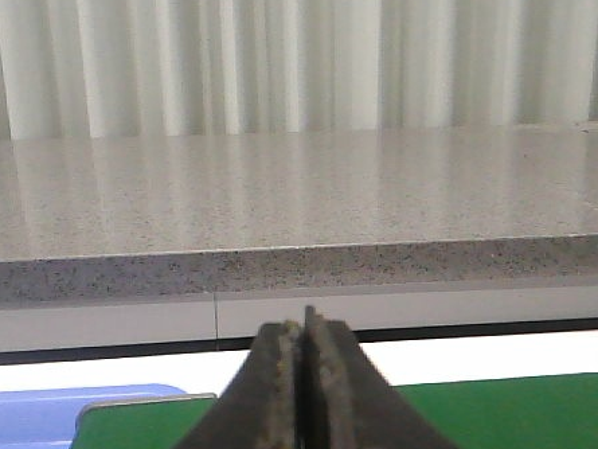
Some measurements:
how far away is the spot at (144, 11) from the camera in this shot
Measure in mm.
about 1050 millimeters
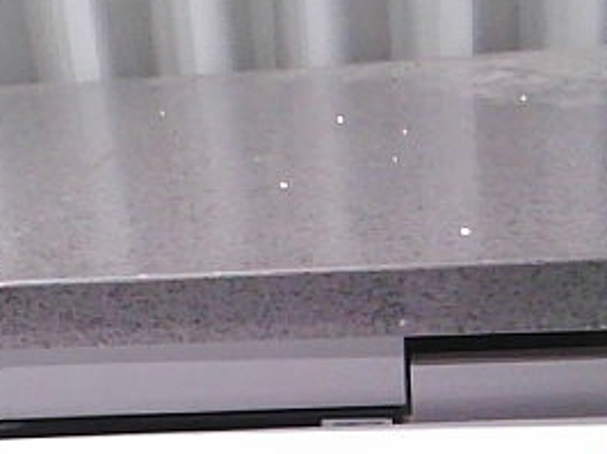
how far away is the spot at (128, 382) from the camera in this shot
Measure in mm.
about 604 millimeters
